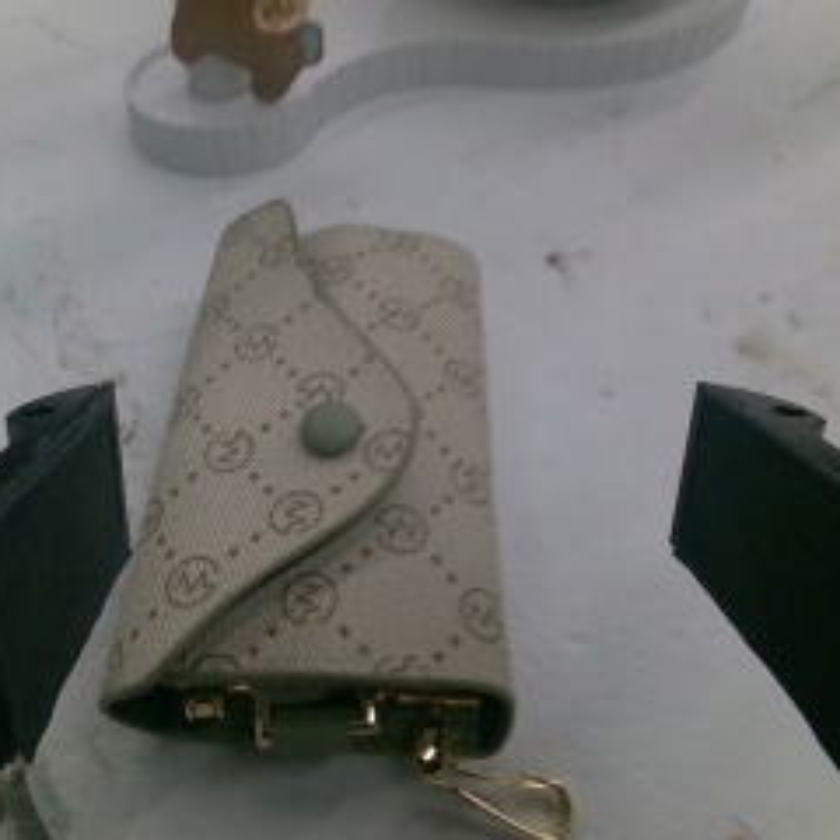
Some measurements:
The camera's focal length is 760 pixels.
Using the wrist camera's axes, express the position of the little brown gingerbread-man charm at pixel column 264, row 33 relative to the key pouch at pixel column 309, row 635 as left/right, up/down and forward/back distances.

Left 0.014 m, up 0.134 m and forward 0.091 m.

Does the key pouch at pixel column 309, row 635 stay within the width that fits between gripper fingers opened to 0.035 m? True or false?

False.

